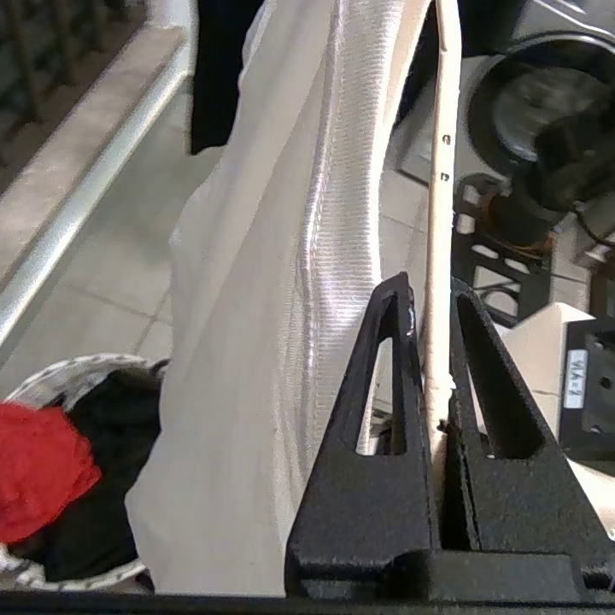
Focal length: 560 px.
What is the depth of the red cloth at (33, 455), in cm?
80.8
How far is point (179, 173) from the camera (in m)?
1.44
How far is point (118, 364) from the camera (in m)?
0.93
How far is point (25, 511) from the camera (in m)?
0.80
